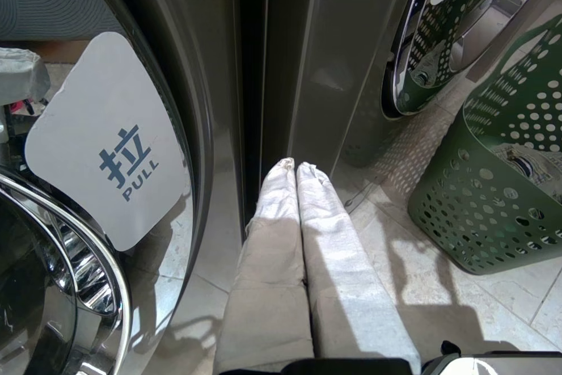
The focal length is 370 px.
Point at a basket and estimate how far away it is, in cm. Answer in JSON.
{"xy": [494, 217], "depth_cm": 55.4}
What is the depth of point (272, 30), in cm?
23.8
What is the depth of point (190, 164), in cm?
20.3
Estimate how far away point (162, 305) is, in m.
0.267
